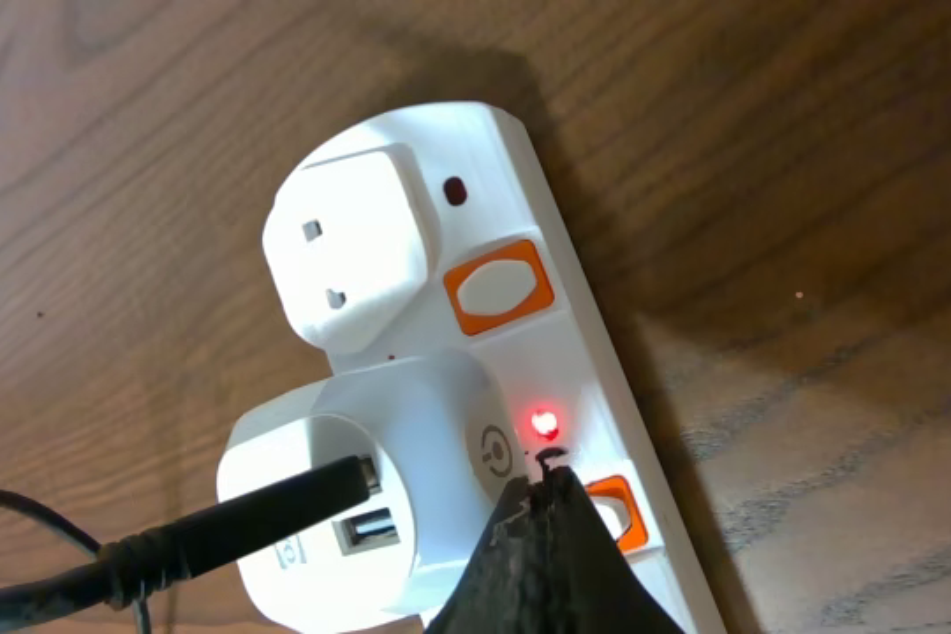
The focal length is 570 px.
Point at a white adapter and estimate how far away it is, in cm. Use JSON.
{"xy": [432, 284], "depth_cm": 12.8}
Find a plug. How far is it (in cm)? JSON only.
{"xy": [346, 226], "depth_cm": 13.5}
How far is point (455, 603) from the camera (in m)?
0.062
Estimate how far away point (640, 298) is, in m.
0.134
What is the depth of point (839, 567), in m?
0.120
